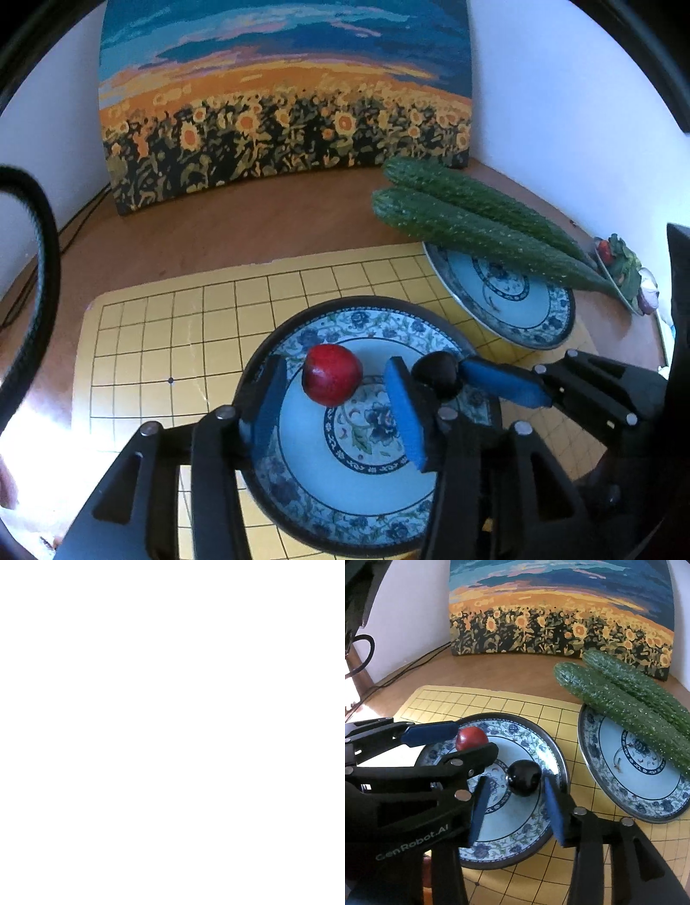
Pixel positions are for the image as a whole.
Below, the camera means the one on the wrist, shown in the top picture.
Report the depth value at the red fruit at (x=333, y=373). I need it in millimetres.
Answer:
115 mm
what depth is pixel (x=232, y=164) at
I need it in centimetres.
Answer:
24.3 cm
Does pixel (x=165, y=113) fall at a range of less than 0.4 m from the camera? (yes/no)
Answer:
yes
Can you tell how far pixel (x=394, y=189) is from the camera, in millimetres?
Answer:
172 mm
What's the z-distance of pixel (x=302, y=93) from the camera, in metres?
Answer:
0.222 m
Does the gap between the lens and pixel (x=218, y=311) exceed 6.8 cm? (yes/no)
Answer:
yes
